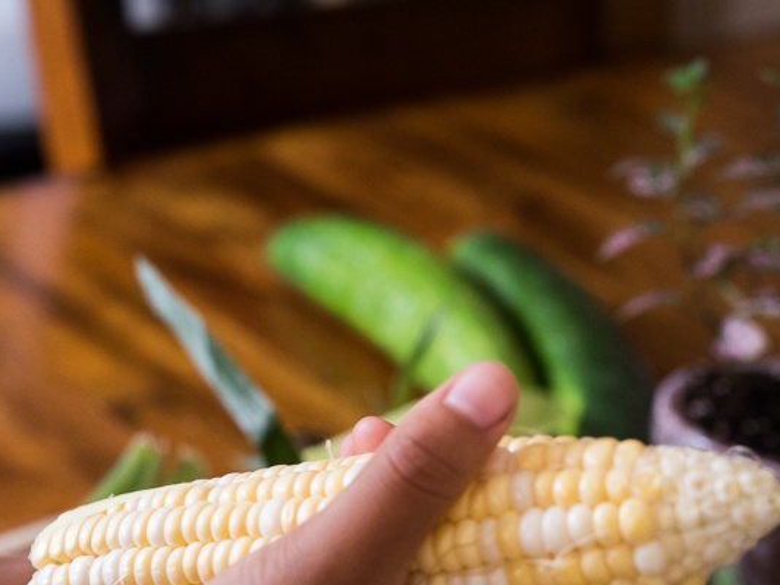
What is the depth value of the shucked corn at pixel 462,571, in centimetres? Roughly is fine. 57 centimetres.
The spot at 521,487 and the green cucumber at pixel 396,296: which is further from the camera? The green cucumber at pixel 396,296.
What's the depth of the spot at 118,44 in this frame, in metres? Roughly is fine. 1.22 metres.
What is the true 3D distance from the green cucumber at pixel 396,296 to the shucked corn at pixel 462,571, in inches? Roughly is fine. 17 inches.
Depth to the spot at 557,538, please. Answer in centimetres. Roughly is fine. 57 centimetres.
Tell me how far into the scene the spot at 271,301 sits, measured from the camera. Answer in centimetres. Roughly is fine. 106 centimetres.
